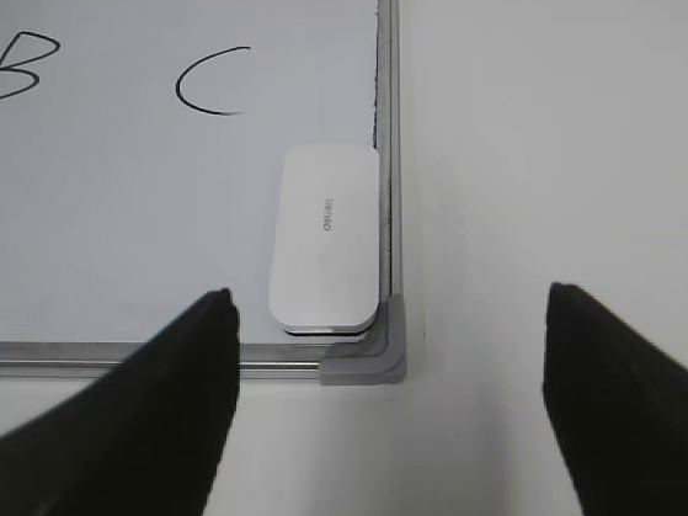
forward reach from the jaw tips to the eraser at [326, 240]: 214 millimetres
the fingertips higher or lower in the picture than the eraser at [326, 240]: Lower
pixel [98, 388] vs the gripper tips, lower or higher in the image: Lower
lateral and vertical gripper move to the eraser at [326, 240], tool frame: Left: 34 millimetres and down: 94 millimetres
